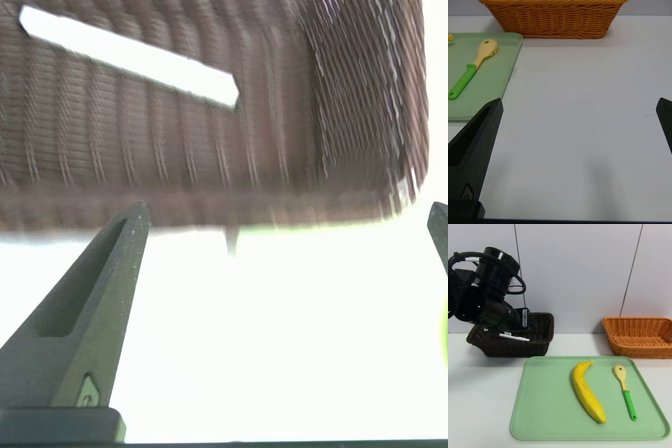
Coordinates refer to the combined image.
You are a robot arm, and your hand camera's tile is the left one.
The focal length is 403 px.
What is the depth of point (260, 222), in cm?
20.2
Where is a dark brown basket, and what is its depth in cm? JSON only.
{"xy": [347, 112], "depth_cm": 27.0}
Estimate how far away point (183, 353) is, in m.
0.280
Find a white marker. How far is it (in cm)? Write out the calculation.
Position in the image: (129, 57)
Opposite edges: (123, 72), (134, 40)
Size in the image = √((134 − 123)² + (72 − 40)²) = 34 px
Actual size ≈ 2.6 cm
Depth = focal length × actual size ÷ size in the image = 403 × 2.6 ÷ 34 = 30.8 cm
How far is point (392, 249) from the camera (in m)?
0.308
